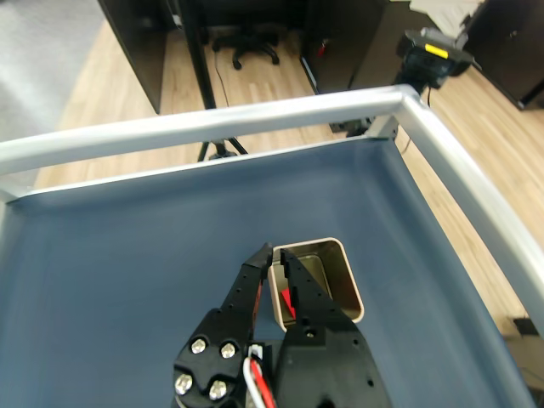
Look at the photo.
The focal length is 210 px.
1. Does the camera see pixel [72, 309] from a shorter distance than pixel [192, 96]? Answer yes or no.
Yes
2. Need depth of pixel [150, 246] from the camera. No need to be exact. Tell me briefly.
The distance from the camera to pixel [150, 246] is 317 millimetres.
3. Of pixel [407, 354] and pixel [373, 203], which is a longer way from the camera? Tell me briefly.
Out of pixel [407, 354] and pixel [373, 203], the one further from the camera is pixel [373, 203].
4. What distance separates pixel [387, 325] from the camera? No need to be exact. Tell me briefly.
In camera coordinates, pixel [387, 325] has a depth of 276 millimetres.
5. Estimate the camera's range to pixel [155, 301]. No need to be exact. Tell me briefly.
Pixel [155, 301] lies at roughly 282 millimetres from the camera.
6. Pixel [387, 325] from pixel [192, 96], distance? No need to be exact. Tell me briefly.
The estimated distance from pixel [192, 96] to pixel [387, 325] is 1905 millimetres.
